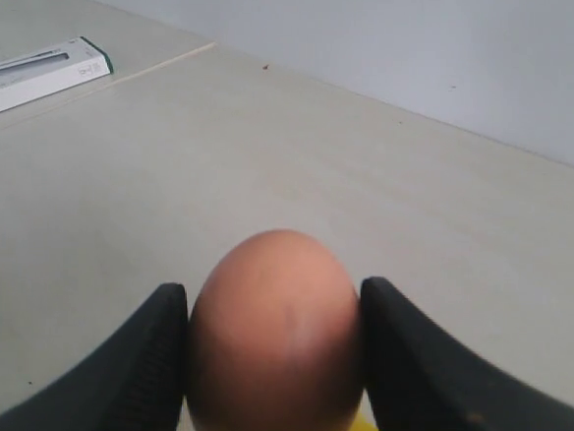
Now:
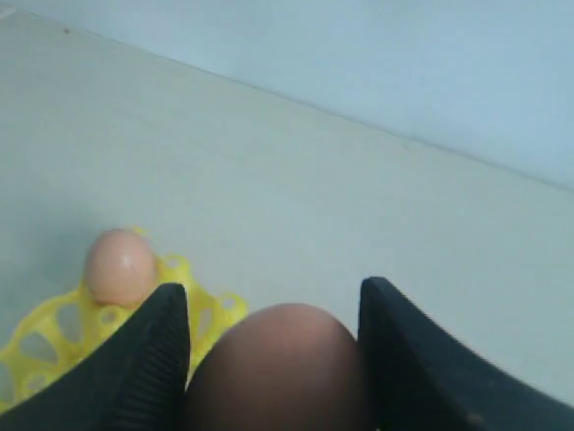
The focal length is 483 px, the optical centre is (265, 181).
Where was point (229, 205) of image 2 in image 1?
[491, 318]
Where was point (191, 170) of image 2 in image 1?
[419, 249]
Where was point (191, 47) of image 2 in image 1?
[416, 84]
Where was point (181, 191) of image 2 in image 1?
[405, 279]
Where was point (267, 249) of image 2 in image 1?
out of view
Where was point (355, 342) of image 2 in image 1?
on the gripper
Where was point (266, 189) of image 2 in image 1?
[557, 303]
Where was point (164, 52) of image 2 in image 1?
[374, 91]
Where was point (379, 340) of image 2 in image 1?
on the gripper
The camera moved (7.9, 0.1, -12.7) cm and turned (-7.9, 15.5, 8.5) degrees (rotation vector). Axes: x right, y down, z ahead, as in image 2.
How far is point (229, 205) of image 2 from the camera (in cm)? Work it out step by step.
In image 1: (491, 318)
Lens distortion: small
Corrected for the turn = (491, 318) rotated by (7.9, -15.5, -8.5) degrees = (354, 218)
Disparity in x = 354 − 229 = 125 px
Pixels from centre = 354 − 265 = 89 px
Depth = (focal length × move right − pixels from centre × move ahead) / disparity = (483 × 7.9 − 89 × (-12.7)) / 125 = (3815.7 − (-1130.3)) / 125 = 4946 / 125 = 39.6 cm
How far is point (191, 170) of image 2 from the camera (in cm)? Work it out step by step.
In image 1: (419, 249)
Lens distortion: small
Corrected for the turn = (419, 249) rotated by (7.9, -15.5, -8.5) degrees = (286, 167)
Disparity in x = 286 − 191 = 95 px
Pixels from centre = 286 − 265 = 21 px
Depth = (focal length × move right − pixels from centre × move ahead) / disparity = (483 × 7.9 − 21 × (-12.7)) / 95 = (3815.7 − (-266.7)) / 95 = 4082.4 / 95 = 43.0 cm
